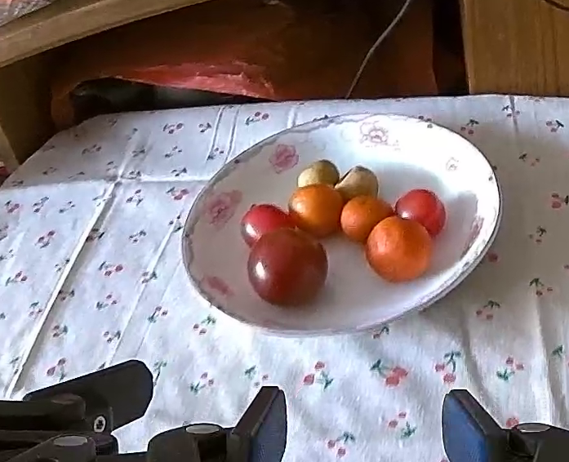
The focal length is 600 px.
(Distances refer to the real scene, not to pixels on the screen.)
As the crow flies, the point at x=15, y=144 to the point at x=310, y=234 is 329 millimetres.
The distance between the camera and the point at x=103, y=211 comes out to 452 millimetres.
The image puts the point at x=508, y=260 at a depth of 323 millimetres.
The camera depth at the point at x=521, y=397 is 261 millimetres.
